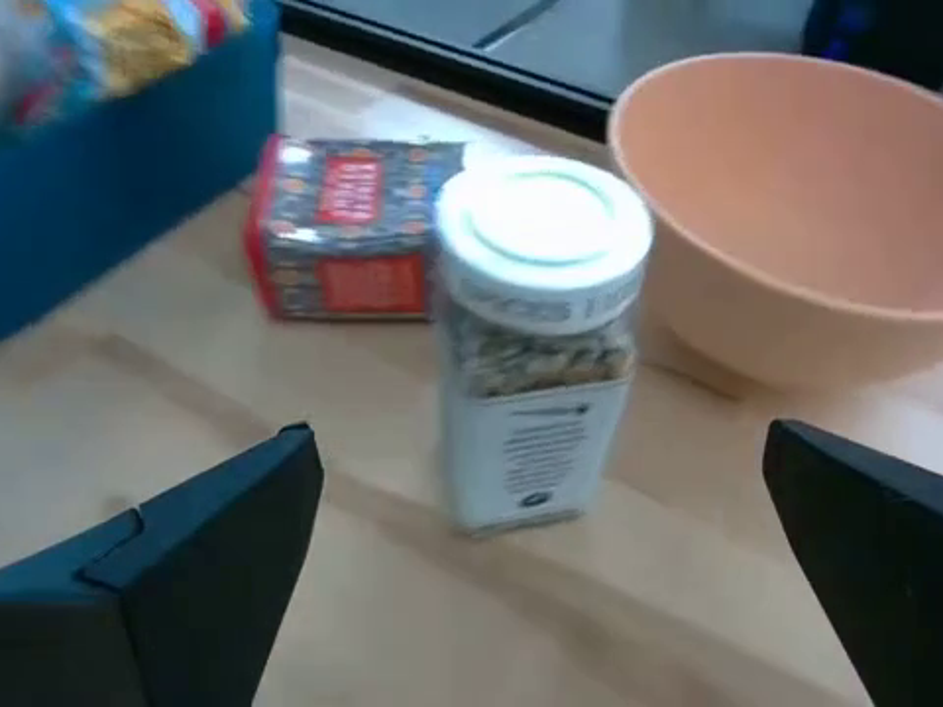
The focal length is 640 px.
1. To put the salmon bowl at (847, 207) dead centre, is aiming the camera a bit more to the right the correct fix? Format: JSON
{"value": "yes"}
2. Which way, left or right, should you tell someone standing in front of the camera and facing it to turn so the salmon bowl at (847, 207) is straight ahead? Format: JSON
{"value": "left"}
